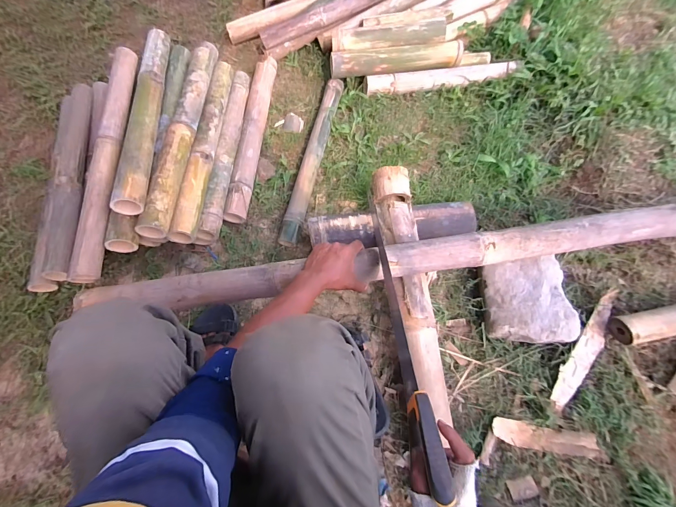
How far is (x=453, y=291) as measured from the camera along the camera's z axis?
856mm

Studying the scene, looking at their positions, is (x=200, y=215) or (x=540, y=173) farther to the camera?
(x=540, y=173)

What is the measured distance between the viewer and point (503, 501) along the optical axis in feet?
2.214

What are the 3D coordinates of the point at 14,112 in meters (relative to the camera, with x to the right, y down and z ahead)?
(-1.061, -0.463, 1.055)

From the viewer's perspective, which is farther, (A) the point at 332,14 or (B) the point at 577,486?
(A) the point at 332,14

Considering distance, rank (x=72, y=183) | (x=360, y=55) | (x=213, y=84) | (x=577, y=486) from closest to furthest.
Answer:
(x=577, y=486)
(x=72, y=183)
(x=213, y=84)
(x=360, y=55)

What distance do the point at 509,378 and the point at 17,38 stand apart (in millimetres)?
1994

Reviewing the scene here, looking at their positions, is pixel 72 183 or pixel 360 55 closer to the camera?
pixel 72 183

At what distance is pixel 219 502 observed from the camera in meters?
0.277

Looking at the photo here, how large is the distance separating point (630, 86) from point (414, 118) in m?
0.655

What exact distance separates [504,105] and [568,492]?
1.073m

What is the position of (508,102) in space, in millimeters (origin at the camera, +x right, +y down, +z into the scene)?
(568, -502, 1072)

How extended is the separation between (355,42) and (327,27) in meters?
0.153

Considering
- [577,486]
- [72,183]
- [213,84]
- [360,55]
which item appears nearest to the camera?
[577,486]

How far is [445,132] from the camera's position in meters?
1.073

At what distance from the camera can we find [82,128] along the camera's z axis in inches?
34.92

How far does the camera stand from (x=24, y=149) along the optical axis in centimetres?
99.6

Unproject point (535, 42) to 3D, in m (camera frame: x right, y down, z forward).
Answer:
(0.677, -0.726, 1.105)

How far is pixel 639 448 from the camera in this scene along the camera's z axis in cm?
65.5

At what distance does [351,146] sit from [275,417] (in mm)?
891

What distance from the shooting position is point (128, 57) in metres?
0.831

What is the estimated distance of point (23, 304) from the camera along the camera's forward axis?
79.8 cm

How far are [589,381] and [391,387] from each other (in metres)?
0.433
